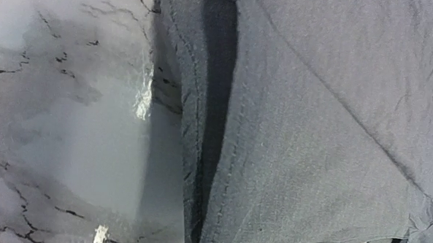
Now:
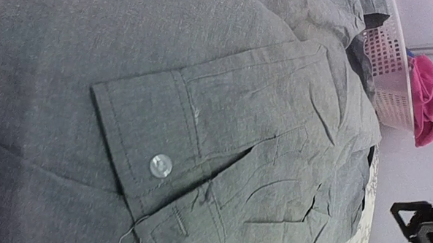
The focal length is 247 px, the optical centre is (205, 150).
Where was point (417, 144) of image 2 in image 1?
out of view
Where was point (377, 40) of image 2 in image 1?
out of view
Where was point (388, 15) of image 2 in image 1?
out of view
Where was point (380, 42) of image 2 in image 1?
out of view
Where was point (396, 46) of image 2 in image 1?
out of view
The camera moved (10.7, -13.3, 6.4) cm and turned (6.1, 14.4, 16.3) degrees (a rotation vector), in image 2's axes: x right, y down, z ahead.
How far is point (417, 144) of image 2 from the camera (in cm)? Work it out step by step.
Match in image 1: out of view, so can't triangulate
Depth by eye ≈ 45.5 cm
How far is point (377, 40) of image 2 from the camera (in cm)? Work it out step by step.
Match in image 1: out of view, so can't triangulate
Depth by eye ≈ 37.7 cm
